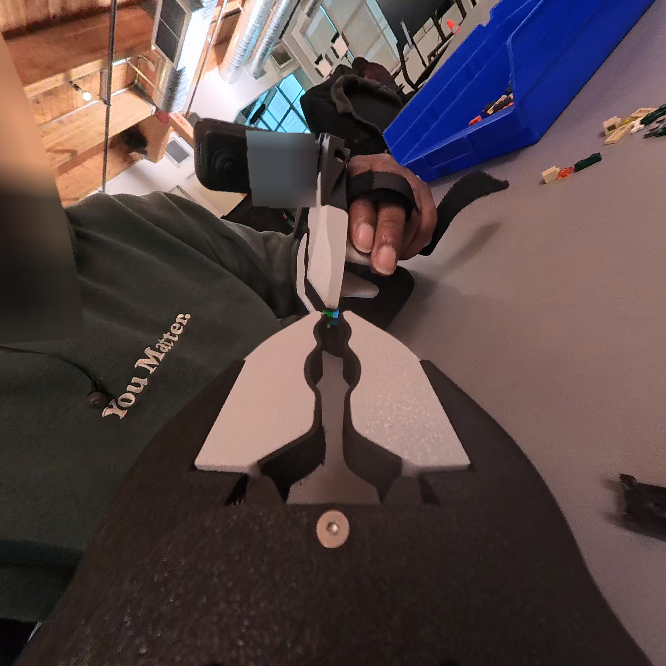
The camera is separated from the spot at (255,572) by 4.4 centimeters.
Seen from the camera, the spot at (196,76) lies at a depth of 403.9 centimeters.
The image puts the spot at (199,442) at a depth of 6.8 centimeters.
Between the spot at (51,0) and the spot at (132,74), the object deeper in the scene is the spot at (132,74).
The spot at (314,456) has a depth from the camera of 7.5 centimeters.
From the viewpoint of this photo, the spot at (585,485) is 11.6 centimeters away.
